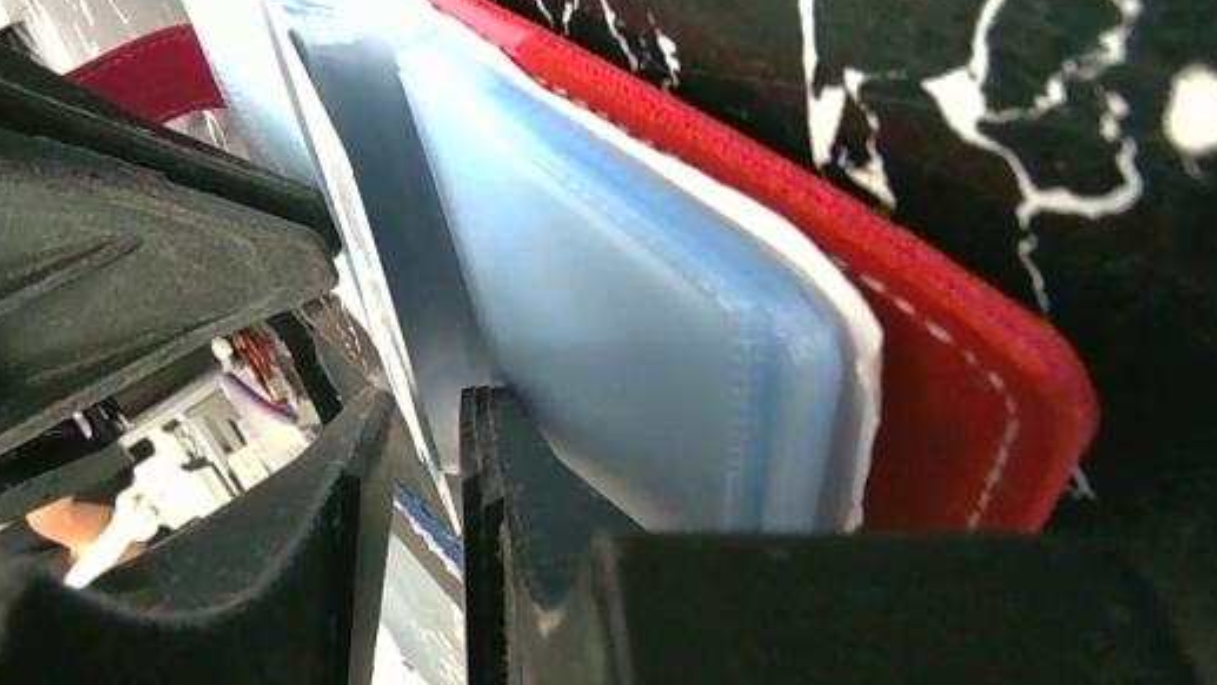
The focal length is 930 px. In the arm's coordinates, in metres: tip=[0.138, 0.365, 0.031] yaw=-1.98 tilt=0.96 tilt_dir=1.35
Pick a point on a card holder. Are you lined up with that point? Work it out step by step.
Card holder: pixel (989, 408)
Spot straight below the gripper: (433, 398)
Offset right in the image ≈ 0.054 m
Offset up in the image ≈ 0.080 m
Image right, in the arm's axes = (cos(yaw), sin(yaw)) = (cos(-1.98), sin(-1.98)) = (-0.398, -0.917)
Image up, in the arm's axes = (-sin(yaw), cos(yaw)) = (0.917, -0.398)
Move = offset right × image right + offset up × image up = 0.054 × (-0.398, -0.917) + 0.080 × (0.917, -0.398) = (0.052, -0.081) m
Target = tip + move = (0.138, 0.365) + (0.052, -0.081) = (0.190, 0.284) m
Length of the move = √(0.052² + (-0.081)²) = 0.096 m
Lined up (within 0.02 m)? 0.096 ≥ 0.02, so no
